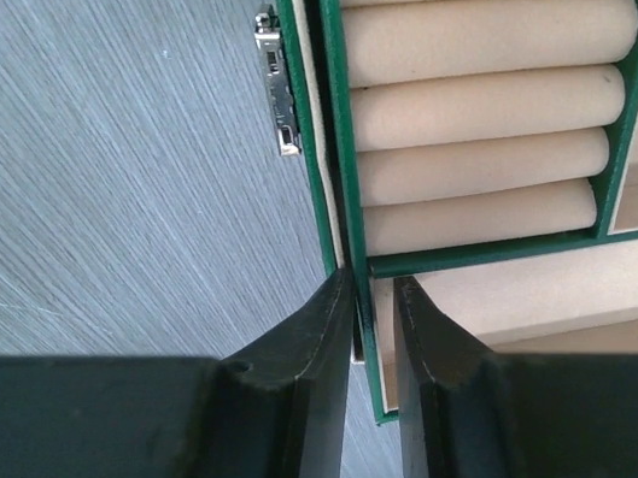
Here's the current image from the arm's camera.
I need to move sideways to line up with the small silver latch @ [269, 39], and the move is 2.2 centimeters to the left.
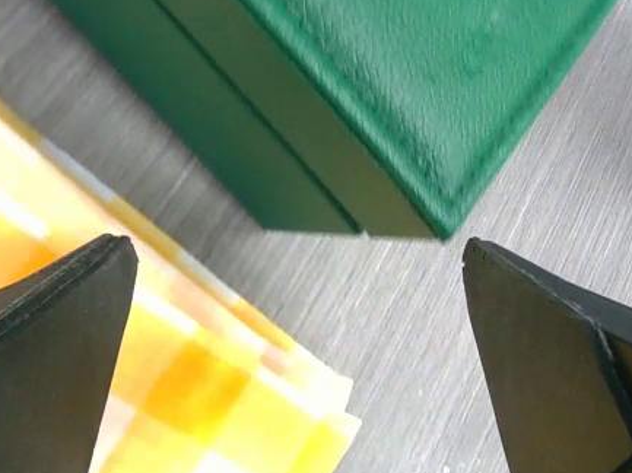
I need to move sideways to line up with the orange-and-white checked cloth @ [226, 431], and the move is 2.3 centimeters to the left.
